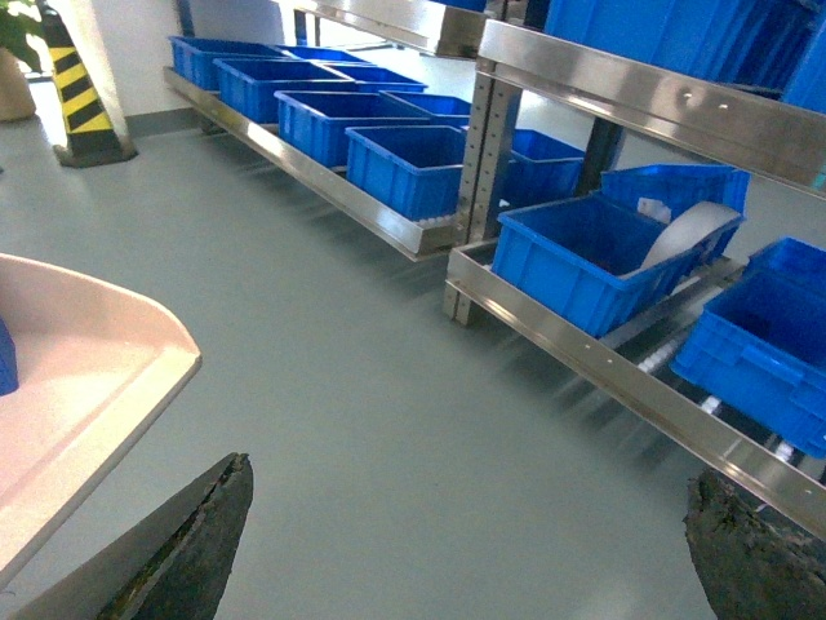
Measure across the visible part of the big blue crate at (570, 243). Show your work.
True size ≈ 44.5 cm
Endpoints: (516, 209), (659, 300)
Apparent size = √((659 − 516)² + (300 − 209)²) = 169 px
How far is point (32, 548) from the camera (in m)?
0.214
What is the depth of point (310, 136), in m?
1.854
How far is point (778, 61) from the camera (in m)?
1.050
